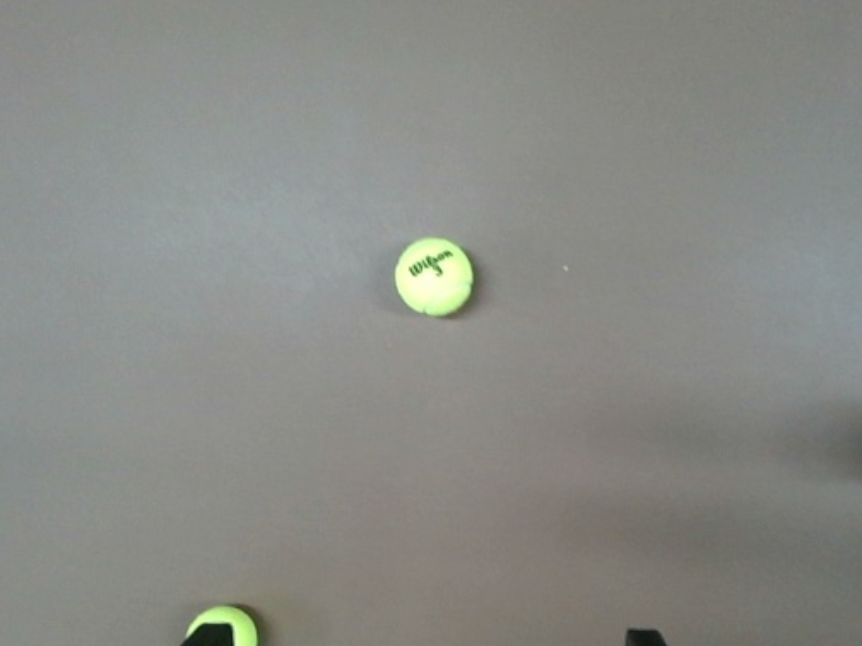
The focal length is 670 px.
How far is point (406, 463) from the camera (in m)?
0.666
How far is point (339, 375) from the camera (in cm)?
65.5
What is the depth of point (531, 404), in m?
0.651
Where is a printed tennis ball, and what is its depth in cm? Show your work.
Position in the image: (435, 279)
Edges: (395, 276), (472, 276)
Size in the image = 472 - 395 = 77 px
Physical size ≈ 6.8 cm
Distance from the camera = focal length × physical size / size in the image = 670 × 6.8 / 77 = 59.2 cm
